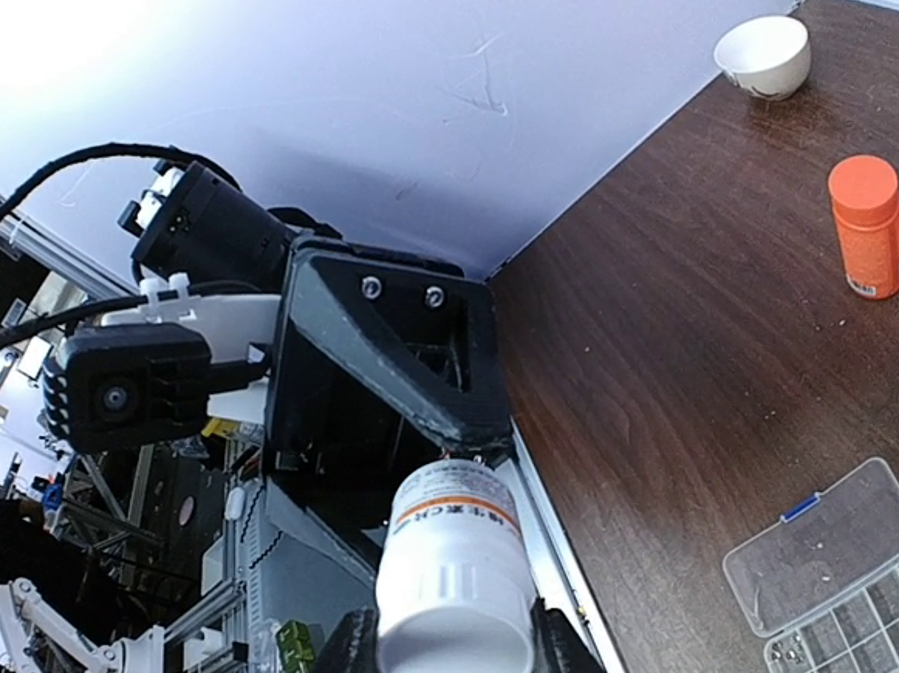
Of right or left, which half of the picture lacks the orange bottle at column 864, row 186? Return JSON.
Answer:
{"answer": "left"}
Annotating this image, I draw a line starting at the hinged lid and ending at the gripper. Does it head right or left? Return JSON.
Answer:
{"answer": "left"}
